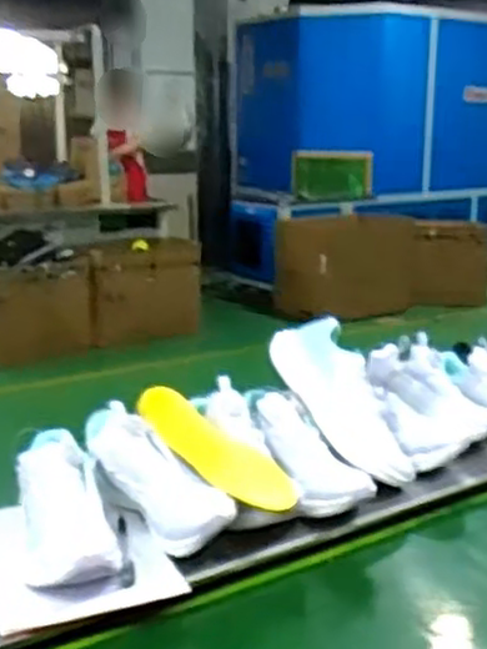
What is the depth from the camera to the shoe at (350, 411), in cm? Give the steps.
Edges: (291, 328), (401, 485)
Real size across the view ≈ 24.8 cm
Apparent size = √((401 - 291)² + (485 - 328)²) = 192 px
Focal length ≈ 850 px
Depth = focal length · real size / apparent size = 850 · 24.8 / 192 = 109.8 cm
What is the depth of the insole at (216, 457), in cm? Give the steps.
Edges: (138, 397), (294, 508)
Real size across the view ≈ 22.8 cm
Apparent size = √((294 - 138)² + (508 - 397)²) = 191 px
Depth = focal length · real size / apparent size = 850 · 22.8 / 191 = 101.5 cm
